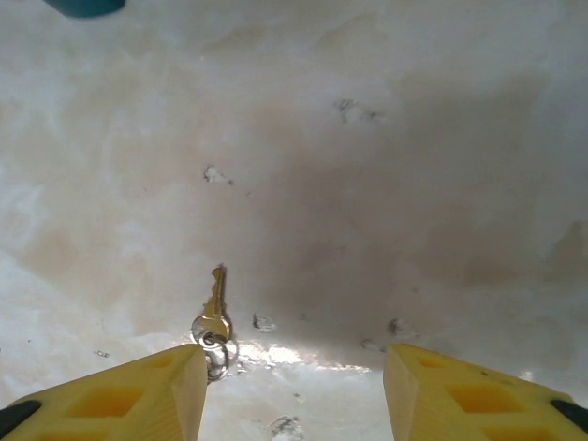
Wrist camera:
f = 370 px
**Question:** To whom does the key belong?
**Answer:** I cannot tell from the photo who owns the key.

**Question:** Which is further off, the spot at (40, 190) or the spot at (467, 133)?
**Answer:** the spot at (40, 190)

**Question:** What's the depth to the pale marbled table seen at (415, 182)?
**Answer:** about 11.5 cm

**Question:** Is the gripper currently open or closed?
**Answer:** It is open.

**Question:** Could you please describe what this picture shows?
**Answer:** A brass-coloured key with a metal ring lies on a pale, mottled surface near two yellow gripper fingers, with part of a teal object visible in the top left corner.

**Question:** the spot at (547, 183) further from lens than the spot at (463, 405)
**Answer:** yes

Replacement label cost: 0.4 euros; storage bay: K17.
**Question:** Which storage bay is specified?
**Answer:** The specified storage bay is K17.

**Question:** What's the distance to the spot at (9, 323) from the camera position?
**Answer:** about 15.3 cm

